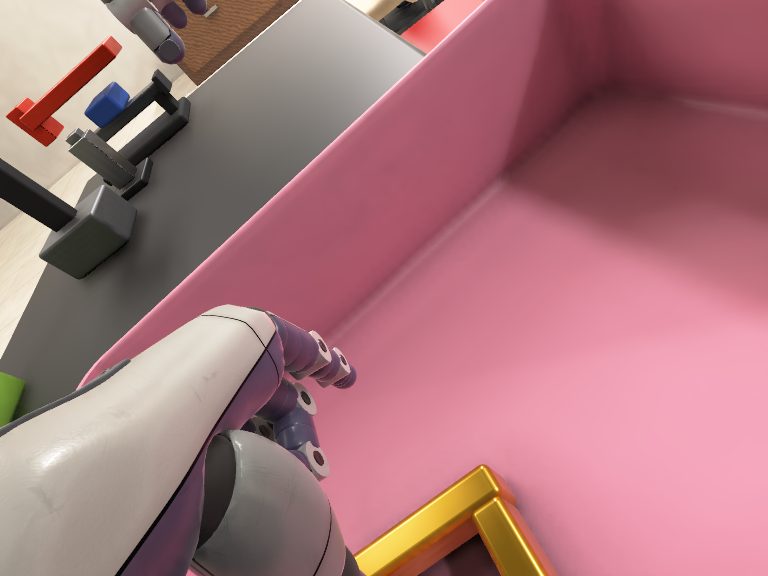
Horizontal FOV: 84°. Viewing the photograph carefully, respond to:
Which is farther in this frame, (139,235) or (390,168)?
(139,235)

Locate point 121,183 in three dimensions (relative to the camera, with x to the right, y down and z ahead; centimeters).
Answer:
(-59.7, -23.8, 97.2)

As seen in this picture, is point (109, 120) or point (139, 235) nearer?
point (139, 235)

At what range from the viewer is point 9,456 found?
0.07 metres

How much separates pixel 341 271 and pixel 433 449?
147mm

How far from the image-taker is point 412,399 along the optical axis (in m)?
0.29

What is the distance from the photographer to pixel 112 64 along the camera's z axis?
18.810ft

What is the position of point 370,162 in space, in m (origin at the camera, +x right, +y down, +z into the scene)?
(-0.009, -0.088, 0.299)

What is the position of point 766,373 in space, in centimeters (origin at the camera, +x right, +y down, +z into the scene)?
(17.7, 3.9, 19.7)

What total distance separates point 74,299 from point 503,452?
836 mm

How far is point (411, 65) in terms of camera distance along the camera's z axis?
1.962 ft

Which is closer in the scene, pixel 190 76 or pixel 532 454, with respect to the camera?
pixel 532 454

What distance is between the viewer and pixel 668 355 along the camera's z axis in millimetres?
222

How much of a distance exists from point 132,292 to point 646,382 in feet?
2.24

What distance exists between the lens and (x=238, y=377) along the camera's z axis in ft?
0.35

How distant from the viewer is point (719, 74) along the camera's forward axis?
27.6 centimetres

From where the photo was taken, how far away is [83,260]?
0.80 metres

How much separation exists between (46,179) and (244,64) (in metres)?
7.10

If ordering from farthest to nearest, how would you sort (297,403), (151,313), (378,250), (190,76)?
(190,76) > (378,250) > (151,313) > (297,403)

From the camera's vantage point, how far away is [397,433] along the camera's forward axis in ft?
0.91

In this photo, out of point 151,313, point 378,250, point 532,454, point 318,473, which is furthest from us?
point 378,250

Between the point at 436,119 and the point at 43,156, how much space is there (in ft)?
25.91

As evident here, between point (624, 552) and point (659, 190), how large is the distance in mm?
215
